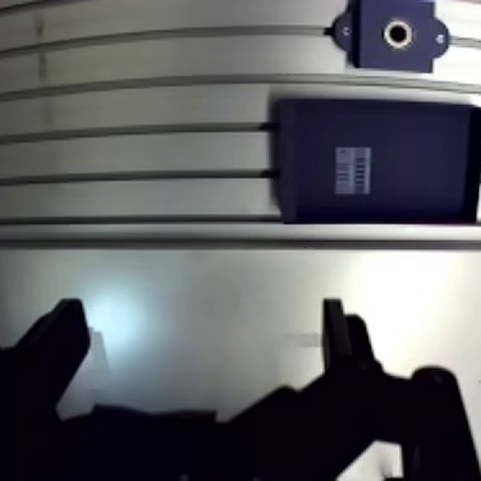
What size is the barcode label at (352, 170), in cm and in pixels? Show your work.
Real size ≈ 4.9 cm
Edges: (352, 147), (352, 193)
Size in pixels = 193 - 147 = 46 px
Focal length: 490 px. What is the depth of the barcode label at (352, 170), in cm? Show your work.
Depth = focal length · real size / size in pixels = 490 · 4.9 / 46 = 52.2 cm
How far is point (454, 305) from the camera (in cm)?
56.3
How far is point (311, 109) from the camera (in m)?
0.478
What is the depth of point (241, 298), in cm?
55.3
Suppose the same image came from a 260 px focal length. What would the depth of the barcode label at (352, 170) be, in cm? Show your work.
Depth = focal length · real size / size in pixels = 260 · 4.9 / 46 = 27.7 cm
